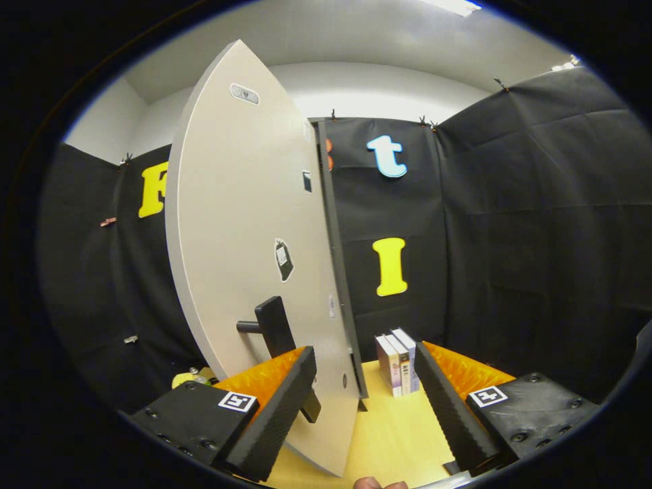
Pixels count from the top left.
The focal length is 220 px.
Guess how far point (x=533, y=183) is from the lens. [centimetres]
45.4

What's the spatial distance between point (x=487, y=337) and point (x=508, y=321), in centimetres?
15.8

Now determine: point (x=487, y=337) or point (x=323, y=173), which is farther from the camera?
point (x=487, y=337)

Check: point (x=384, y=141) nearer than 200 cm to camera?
Yep.

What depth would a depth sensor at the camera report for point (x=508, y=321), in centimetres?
59.8

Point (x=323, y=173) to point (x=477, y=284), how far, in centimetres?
82.3

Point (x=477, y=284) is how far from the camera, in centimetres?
77.4

